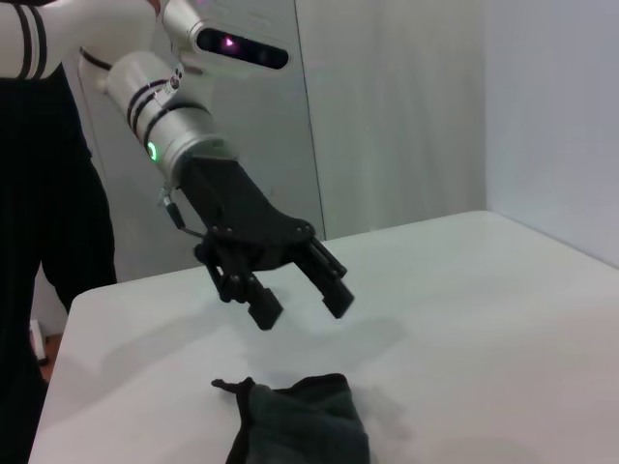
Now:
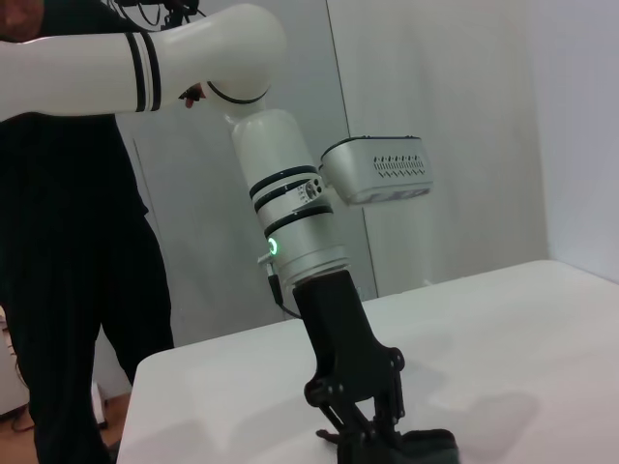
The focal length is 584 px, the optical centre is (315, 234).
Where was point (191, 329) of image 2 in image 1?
[136, 269]
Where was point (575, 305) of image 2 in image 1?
[504, 254]
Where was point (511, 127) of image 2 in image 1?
[460, 79]
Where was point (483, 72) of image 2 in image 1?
[437, 21]
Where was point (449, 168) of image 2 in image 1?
[399, 118]
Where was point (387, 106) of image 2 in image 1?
[342, 51]
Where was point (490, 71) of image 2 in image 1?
[444, 20]
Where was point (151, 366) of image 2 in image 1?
[87, 302]
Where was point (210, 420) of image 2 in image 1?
[144, 355]
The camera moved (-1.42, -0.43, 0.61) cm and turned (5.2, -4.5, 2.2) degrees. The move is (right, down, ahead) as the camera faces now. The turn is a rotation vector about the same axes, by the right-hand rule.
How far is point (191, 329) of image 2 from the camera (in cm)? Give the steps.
Same point in image 1: (136, 269)
Lens distortion: small
Without the rotation = (136, 269) rotated by (-5.2, 4.5, -2.2) degrees = (186, 327)
Disparity in x = 186 - 191 = -5 px, too small to triangulate
Estimated depth ~ 212.6 cm
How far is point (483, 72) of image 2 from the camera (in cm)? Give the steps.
Same point in image 1: (437, 21)
Lens distortion: small
Without the rotation = (437, 21) rotated by (-5.2, 4.5, -2.2) degrees = (474, 71)
Disparity in x = 474 - 483 = -9 px, too small to triangulate
Estimated depth ~ 121.4 cm
